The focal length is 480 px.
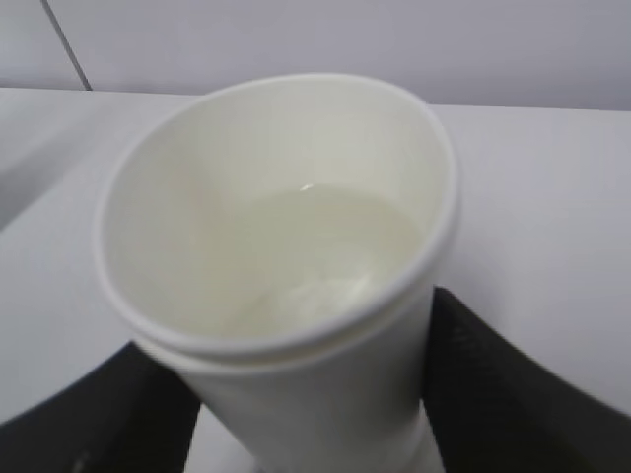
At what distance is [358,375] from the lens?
3.08 inches

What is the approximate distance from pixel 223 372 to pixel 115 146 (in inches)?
11.19

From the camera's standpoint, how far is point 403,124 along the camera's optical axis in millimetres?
95

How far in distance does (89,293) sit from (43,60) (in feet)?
0.948

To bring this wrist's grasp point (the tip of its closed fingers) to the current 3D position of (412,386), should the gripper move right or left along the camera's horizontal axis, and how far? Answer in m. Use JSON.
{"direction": "right", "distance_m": 0.021}

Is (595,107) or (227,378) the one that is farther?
(595,107)

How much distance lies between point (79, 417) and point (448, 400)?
0.221ft

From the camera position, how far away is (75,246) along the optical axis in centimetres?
24.8

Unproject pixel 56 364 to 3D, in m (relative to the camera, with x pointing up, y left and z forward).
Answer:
(-0.058, 0.103, 0.193)

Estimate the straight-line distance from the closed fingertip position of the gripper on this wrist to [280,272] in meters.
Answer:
0.021

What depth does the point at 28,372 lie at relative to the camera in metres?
0.193

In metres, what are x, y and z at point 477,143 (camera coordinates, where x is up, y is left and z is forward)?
(0.038, -0.080, 0.244)

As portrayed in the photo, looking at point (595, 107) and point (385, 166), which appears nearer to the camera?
point (385, 166)

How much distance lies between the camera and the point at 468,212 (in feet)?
0.689

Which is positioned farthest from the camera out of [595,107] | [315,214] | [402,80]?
[402,80]

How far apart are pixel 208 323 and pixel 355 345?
57 millimetres

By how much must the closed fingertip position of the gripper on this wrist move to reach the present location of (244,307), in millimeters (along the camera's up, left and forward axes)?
(1, 19, 14)

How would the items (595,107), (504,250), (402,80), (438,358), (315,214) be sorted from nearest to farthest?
(438,358)
(315,214)
(504,250)
(595,107)
(402,80)

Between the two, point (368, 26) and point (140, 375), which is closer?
point (140, 375)

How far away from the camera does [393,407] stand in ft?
0.329

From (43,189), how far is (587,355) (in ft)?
0.966

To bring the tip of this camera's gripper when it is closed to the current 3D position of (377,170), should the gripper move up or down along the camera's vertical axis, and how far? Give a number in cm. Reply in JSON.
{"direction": "up", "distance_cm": 3.6}

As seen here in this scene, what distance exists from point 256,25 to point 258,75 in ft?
0.117

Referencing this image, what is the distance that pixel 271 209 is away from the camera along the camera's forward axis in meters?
0.126

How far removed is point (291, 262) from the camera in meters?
0.136

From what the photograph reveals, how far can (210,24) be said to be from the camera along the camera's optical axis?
1.054 ft

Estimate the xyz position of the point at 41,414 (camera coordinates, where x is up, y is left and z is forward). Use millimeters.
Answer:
(-28, 40, 70)
